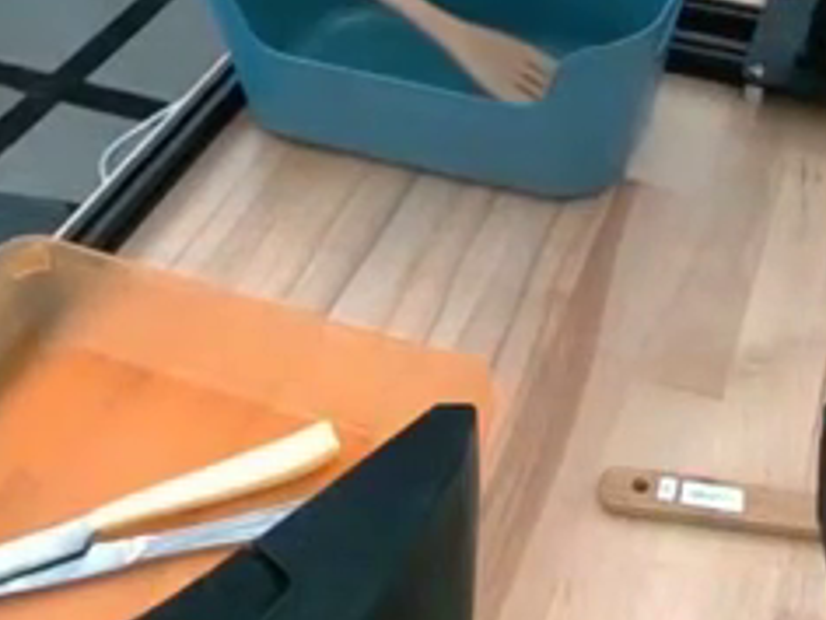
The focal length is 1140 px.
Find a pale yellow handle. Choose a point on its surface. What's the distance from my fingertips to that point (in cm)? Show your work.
Where the fingertips would meet: at (656, 464), depth ~ 11.0 cm
Pale yellow handle: at (274, 464), depth ~ 50.9 cm
Forward = object depth - fingertip depth = 50.9 - 11.0 = 39.9 cm
Right of the fingertips ~ -13.4 cm
Down from the fingertips ~ 7.0 cm
Straight-line distance = sqrt(forward**2 + right**2 + down**2) = sqrt(39.9**2 + (-13.4)**2 + 7.0**2) = 42.7 cm
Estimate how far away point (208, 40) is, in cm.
227.9
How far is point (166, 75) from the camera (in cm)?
218.3
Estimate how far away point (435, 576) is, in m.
0.083
